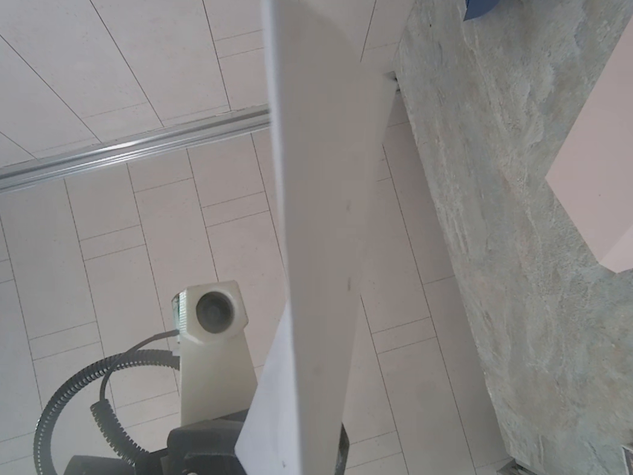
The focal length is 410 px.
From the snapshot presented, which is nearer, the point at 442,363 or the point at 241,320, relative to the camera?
the point at 241,320

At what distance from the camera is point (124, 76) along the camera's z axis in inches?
25.75

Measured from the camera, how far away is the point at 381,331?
787mm

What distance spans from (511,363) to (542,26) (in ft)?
1.421

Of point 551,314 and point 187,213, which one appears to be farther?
point 187,213

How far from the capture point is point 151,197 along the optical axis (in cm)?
81.7

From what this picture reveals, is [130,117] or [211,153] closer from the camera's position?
[130,117]

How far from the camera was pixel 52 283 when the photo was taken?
2.554 ft

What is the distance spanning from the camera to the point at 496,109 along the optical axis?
0.535 m

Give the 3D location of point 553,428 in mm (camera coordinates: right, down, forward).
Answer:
(328, 248, 549)

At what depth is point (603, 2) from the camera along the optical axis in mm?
361

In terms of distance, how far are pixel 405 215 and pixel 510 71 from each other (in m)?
0.368

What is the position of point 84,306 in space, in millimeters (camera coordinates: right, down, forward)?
(-454, 127, 774)

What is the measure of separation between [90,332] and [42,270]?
0.494 ft

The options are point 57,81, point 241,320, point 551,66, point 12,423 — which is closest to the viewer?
point 241,320

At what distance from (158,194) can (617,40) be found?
0.737m

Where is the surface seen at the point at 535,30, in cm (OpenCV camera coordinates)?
(22.6, -19.7, 44.3)

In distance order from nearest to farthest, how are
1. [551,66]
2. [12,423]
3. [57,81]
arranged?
[551,66], [57,81], [12,423]

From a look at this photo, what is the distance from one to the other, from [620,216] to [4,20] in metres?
0.705

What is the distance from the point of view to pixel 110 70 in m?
0.632

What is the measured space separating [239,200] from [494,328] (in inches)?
20.48

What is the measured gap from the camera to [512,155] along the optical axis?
1.702 feet

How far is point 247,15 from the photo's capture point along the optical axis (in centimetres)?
61.9
